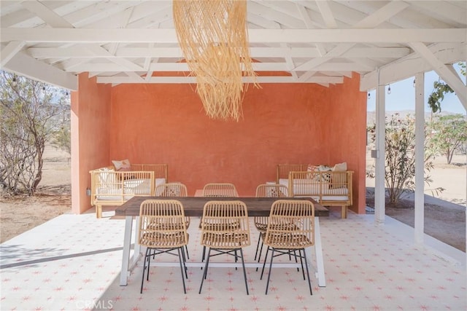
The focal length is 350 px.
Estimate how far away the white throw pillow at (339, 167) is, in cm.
722.7
